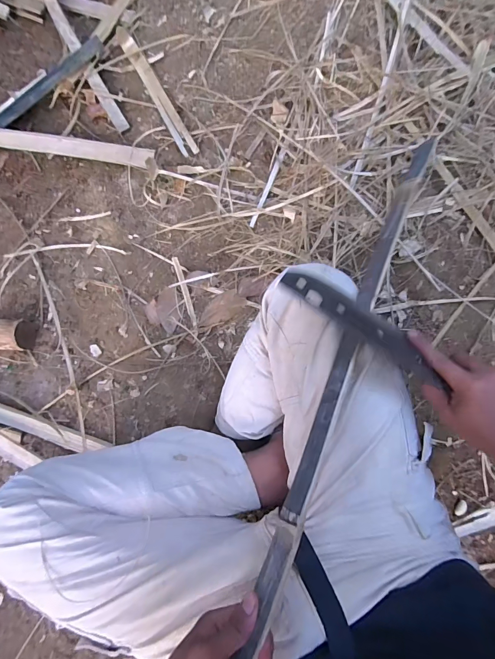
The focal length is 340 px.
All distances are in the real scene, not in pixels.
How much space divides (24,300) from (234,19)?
0.734m

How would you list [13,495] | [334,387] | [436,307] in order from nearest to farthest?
[334,387] → [13,495] → [436,307]

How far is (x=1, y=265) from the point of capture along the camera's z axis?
0.751 meters

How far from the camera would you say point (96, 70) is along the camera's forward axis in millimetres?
735

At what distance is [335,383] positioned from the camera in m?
0.386

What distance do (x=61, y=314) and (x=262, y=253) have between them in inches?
17.07

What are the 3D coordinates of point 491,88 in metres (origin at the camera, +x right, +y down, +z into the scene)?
(0.427, -0.422, 0.603)

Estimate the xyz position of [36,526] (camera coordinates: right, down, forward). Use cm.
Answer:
(-24.6, 23.0, 40.1)

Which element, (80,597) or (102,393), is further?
(102,393)

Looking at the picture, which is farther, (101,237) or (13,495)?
(101,237)

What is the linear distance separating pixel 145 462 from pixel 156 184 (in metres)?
0.528

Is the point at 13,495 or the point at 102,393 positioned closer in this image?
the point at 13,495

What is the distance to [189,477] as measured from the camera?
46.0cm

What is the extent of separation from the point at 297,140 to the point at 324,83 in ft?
0.373

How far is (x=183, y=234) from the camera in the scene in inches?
27.34

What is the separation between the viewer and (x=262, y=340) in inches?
19.44

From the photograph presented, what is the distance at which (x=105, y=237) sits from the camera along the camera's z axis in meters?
0.716

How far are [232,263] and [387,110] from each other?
1.316ft

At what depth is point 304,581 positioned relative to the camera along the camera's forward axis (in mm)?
346

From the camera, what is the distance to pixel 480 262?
2.027ft

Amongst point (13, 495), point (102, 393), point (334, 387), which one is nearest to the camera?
point (334, 387)

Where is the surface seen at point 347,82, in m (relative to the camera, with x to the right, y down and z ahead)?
(0.193, -0.477, 0.664)

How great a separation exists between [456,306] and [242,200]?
1.453 ft
